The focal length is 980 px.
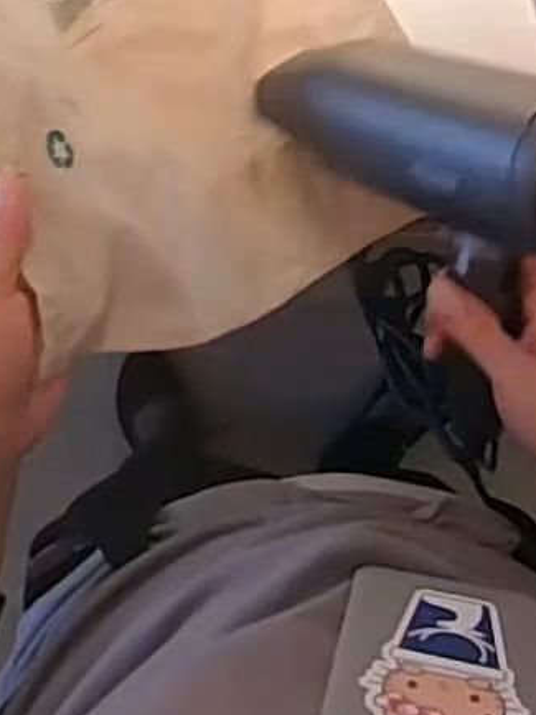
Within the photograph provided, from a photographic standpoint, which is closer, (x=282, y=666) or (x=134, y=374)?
(x=282, y=666)

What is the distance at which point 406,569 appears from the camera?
1.232 ft

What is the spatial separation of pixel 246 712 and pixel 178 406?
40.67 inches

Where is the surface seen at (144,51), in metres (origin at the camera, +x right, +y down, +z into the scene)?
(-0.070, -0.173, 0.550)

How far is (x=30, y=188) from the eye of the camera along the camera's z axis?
17.12 inches

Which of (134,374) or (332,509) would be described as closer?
(332,509)

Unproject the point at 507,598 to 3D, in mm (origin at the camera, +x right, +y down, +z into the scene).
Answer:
(88, 88, 362)

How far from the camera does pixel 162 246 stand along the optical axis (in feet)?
1.609

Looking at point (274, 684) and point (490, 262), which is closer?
point (274, 684)

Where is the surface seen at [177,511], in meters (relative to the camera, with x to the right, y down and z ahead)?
(-0.044, 0.075, 0.489)

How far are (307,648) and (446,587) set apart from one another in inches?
2.70

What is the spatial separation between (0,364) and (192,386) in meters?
0.889

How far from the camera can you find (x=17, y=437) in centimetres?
43.4

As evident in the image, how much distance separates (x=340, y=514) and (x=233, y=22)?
0.987 ft

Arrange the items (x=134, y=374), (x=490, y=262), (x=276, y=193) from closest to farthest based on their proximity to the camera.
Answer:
(x=490, y=262) → (x=276, y=193) → (x=134, y=374)

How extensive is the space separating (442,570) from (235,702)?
0.371 feet

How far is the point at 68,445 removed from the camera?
1247 millimetres

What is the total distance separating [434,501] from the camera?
1.534 feet

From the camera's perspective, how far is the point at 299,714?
0.291m

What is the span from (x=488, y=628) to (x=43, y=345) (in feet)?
0.716

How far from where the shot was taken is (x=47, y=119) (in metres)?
0.443

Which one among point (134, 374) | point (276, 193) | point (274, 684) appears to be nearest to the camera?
point (274, 684)

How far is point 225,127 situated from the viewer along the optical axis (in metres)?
0.558
